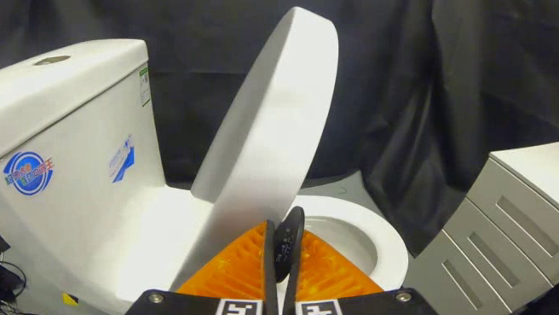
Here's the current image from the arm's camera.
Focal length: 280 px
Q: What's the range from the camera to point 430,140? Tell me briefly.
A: The camera is 1.126 metres from point 430,140.
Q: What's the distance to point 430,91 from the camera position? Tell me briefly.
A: Approximately 1.077 metres.
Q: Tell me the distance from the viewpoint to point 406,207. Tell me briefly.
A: Somewhere near 1.168 metres.
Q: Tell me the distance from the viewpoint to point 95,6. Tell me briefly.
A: I'd estimate 0.674 metres.
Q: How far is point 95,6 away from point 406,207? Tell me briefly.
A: 1.564 metres or so.
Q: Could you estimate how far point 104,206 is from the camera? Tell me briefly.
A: About 0.276 metres from the camera.
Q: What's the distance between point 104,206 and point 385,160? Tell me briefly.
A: About 1.195 metres.
